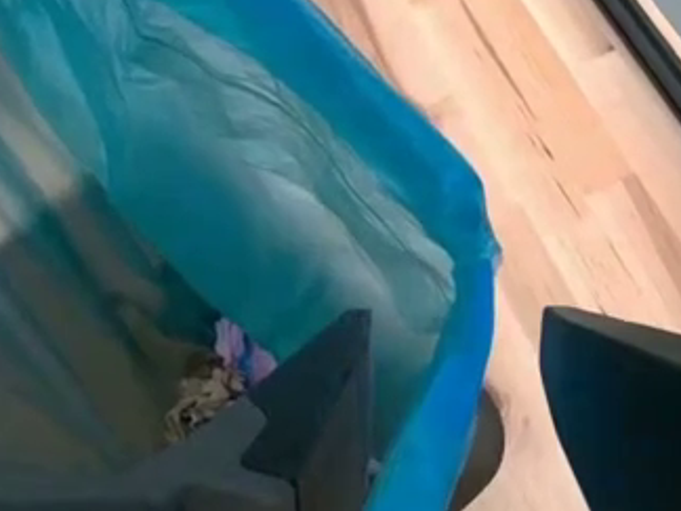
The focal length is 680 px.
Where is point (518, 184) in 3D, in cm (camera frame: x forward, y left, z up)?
(50.4, -13.5, 5.4)

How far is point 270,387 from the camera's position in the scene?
0.08 m

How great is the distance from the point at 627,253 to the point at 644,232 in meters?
0.02

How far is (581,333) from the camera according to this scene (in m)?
0.09

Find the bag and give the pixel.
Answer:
(137, 108)

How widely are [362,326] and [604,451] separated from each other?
3.7 cm

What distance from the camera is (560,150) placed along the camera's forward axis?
50.7 centimetres

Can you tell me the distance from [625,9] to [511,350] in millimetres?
295

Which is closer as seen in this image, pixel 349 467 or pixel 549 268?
pixel 349 467

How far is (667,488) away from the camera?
0.201ft

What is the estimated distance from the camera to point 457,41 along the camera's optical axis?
554mm

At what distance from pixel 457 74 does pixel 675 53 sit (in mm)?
170

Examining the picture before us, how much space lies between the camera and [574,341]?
9.0 centimetres

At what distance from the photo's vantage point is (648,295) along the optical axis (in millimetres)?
461

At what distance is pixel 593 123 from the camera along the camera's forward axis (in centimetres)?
51.0

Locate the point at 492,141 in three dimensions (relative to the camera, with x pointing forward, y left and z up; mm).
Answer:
(519, -119, 88)

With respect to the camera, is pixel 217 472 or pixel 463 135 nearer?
pixel 217 472

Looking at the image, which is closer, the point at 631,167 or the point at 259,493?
the point at 259,493
